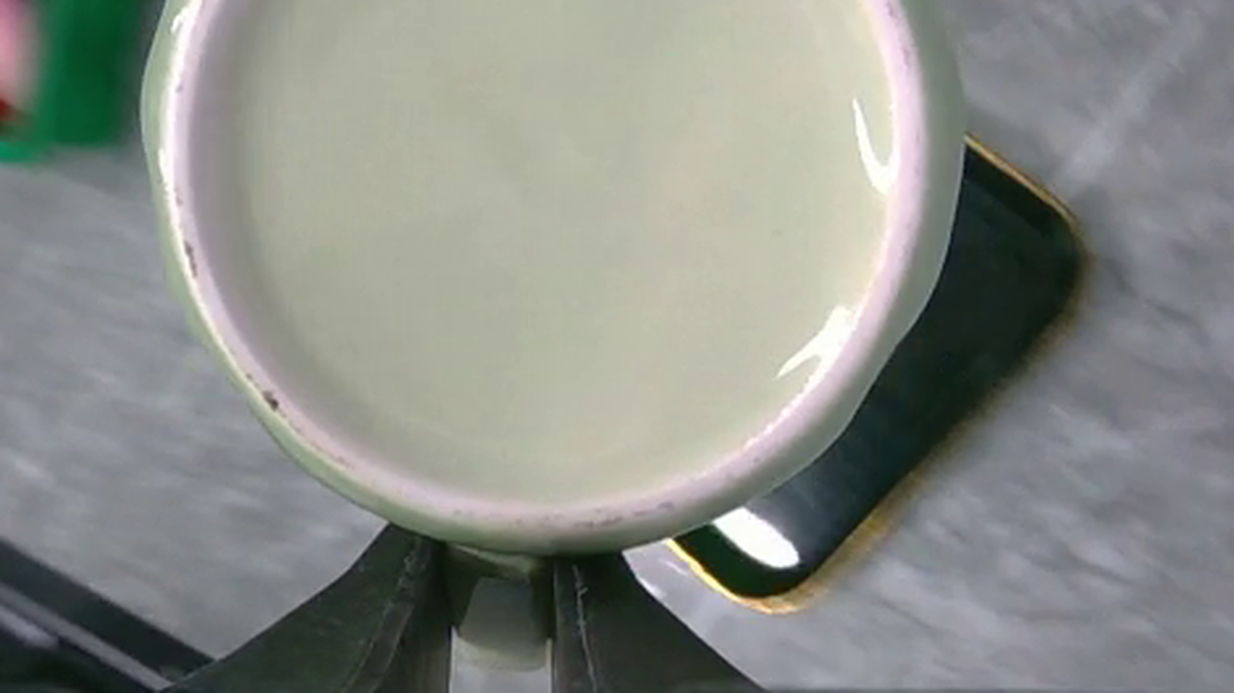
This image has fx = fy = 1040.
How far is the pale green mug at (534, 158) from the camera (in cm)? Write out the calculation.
Real span ≈ 7.9 cm
Edge pixels: (148, 158), (962, 158)
Span in pixels = 962 - 148 = 814 px
Depth = focal length * real span / span in pixels = 1040 * 7.9 / 814 = 10.1 cm
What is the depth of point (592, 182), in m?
0.100
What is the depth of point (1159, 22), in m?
0.336
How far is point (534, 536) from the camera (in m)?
0.109
